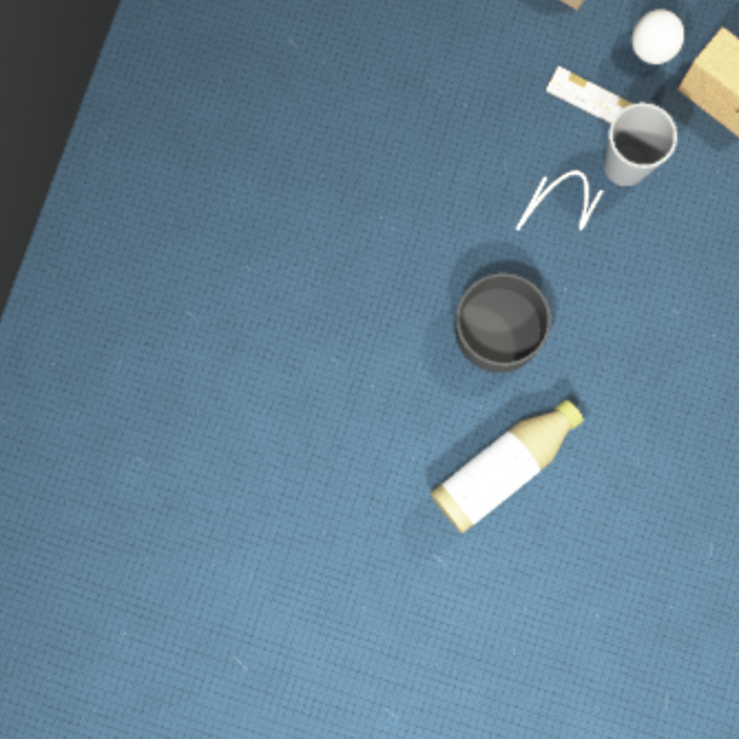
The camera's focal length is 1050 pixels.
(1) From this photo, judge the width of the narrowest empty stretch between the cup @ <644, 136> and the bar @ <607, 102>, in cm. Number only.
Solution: 1.4
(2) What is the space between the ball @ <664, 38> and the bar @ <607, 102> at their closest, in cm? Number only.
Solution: 4.7
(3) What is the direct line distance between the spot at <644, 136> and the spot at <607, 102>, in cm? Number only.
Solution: 6.7
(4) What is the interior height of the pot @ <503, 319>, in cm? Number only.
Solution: 4.7
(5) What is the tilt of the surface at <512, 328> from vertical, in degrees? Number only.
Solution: 90
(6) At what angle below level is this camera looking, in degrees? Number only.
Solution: 79
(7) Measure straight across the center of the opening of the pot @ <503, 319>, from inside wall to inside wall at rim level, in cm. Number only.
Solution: 9.5
